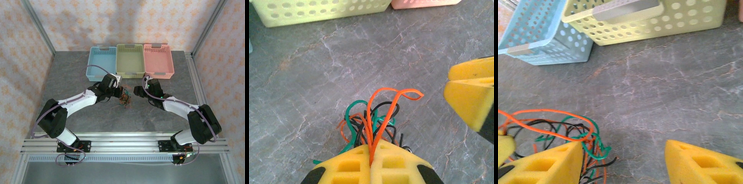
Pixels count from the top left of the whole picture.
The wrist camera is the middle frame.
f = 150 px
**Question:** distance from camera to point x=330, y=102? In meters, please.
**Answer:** Maybe 0.200 meters.

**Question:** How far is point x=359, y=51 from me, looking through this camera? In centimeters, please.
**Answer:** Looks like 23.4 centimeters.

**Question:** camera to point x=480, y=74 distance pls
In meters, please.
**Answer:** Somewhere near 0.155 meters.

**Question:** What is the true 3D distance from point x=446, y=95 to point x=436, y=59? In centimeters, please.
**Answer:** About 18.8 centimeters, straight-line.

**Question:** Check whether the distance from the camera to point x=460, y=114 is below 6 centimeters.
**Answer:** no

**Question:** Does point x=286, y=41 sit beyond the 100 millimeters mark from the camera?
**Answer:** yes

